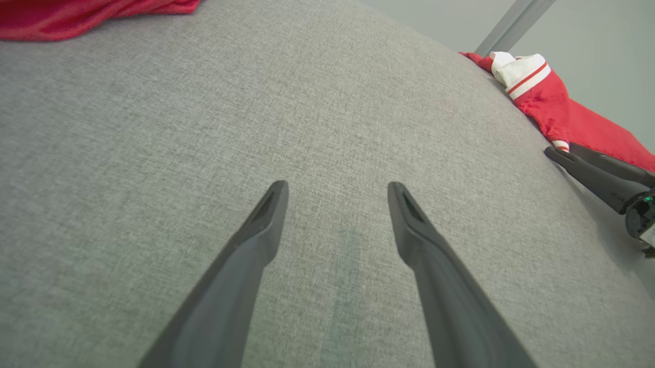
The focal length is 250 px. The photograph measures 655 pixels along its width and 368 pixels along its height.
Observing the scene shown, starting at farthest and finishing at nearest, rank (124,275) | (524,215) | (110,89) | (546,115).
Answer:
(546,115)
(524,215)
(110,89)
(124,275)

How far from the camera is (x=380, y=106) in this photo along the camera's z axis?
185mm

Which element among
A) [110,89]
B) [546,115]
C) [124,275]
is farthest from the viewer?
[546,115]

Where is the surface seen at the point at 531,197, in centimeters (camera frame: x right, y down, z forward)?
(15.6, 1.6, 18.6)

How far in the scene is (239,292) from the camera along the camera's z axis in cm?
6.4

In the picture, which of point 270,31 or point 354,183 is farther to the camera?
point 270,31

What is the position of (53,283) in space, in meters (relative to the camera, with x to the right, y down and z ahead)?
(-0.097, 0.038, 0.083)

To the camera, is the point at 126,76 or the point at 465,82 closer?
the point at 126,76

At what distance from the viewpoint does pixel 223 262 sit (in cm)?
6.6

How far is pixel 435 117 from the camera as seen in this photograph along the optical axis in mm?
202

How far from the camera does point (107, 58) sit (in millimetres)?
130

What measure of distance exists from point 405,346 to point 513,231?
10.9 centimetres

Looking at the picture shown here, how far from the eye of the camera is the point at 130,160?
10.8 centimetres

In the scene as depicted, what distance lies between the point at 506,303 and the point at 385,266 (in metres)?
0.076

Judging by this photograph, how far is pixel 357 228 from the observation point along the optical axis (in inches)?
5.01

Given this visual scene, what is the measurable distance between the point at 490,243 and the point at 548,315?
0.051 m

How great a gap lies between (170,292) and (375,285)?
86mm

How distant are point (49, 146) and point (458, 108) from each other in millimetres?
271

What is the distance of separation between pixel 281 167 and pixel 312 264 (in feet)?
0.167

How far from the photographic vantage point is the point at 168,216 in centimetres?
10.3

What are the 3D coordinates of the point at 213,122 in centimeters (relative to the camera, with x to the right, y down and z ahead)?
(-5.9, -2.8, 13.1)

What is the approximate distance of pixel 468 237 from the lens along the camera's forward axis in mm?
147

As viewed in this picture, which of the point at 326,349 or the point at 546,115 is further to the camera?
the point at 546,115
